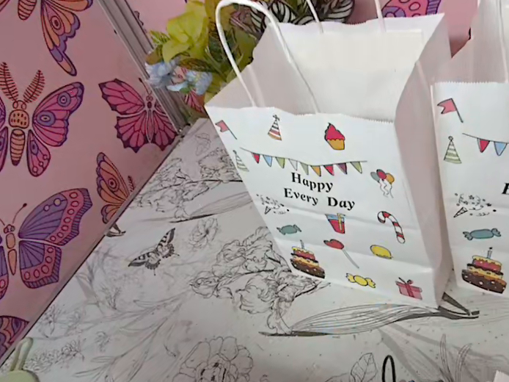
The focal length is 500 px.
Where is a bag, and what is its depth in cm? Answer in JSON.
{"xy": [322, 123], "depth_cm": 43.2}
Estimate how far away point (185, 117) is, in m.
1.052
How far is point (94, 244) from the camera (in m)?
0.946
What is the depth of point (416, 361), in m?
0.553
